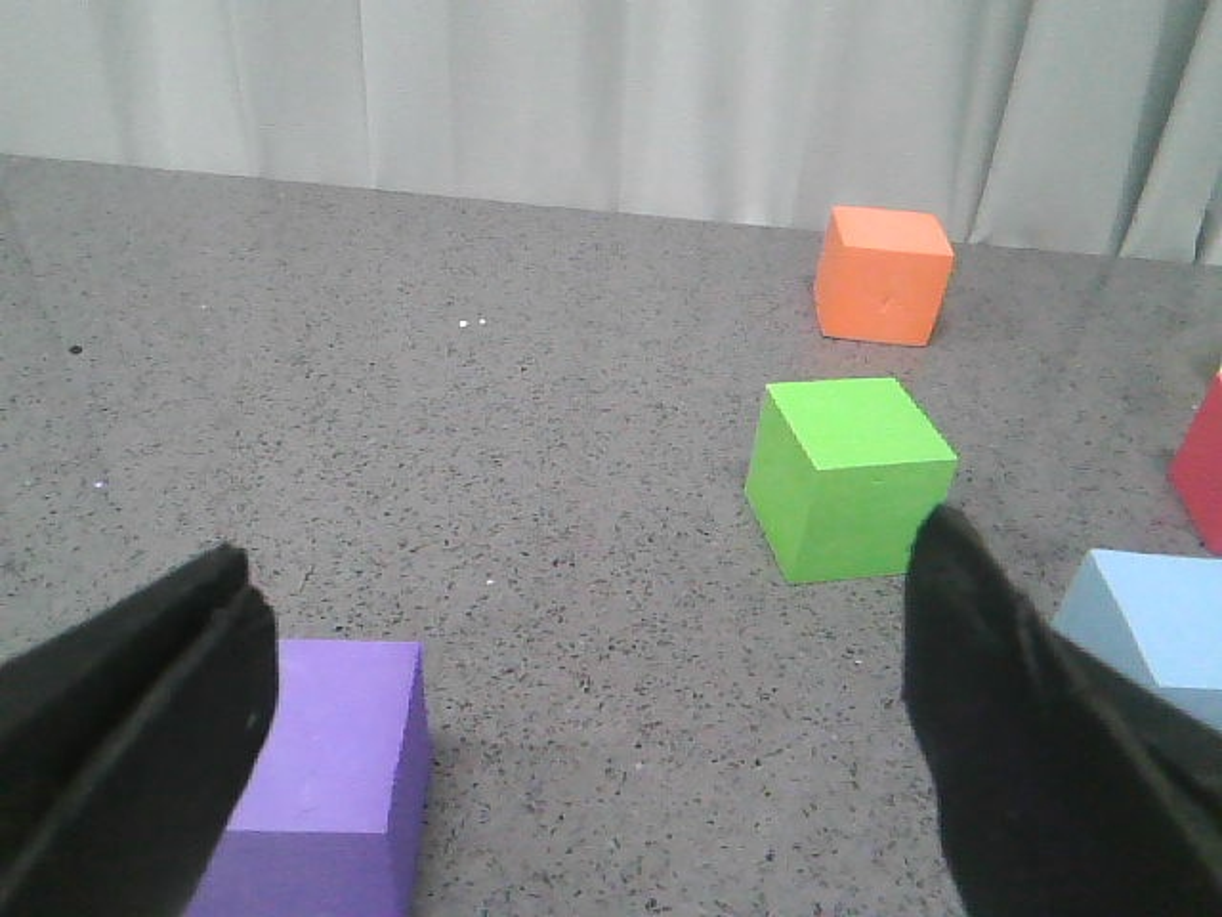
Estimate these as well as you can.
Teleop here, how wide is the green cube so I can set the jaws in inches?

3.6

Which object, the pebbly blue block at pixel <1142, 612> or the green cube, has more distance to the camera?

green cube

